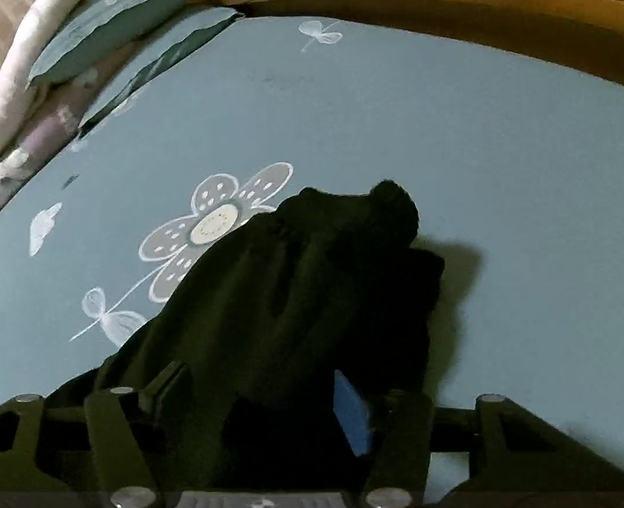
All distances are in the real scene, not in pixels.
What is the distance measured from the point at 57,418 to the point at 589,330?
200 millimetres

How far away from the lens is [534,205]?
221 mm

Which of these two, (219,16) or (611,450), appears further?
(219,16)

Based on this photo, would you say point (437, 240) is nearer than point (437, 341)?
No

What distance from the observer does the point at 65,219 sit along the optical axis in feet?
1.736

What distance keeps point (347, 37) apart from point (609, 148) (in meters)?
0.370

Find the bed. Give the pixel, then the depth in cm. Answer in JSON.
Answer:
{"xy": [538, 173], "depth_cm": 23.3}

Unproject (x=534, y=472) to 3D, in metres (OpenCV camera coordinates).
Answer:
(0.040, 0.037, 0.060)

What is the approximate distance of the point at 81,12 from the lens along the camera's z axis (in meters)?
0.719

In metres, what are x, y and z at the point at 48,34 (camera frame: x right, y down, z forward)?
(-0.539, -0.474, 0.698)

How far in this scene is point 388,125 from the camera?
13.07 inches

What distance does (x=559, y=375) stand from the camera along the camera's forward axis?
15.9 cm

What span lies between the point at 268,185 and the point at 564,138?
23.3 centimetres

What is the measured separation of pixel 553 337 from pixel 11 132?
104.5 centimetres

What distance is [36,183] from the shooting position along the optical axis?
761 millimetres

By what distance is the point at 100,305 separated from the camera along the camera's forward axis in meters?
0.354

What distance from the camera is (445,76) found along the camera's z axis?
1.131 feet

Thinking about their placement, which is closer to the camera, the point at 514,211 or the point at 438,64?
the point at 514,211
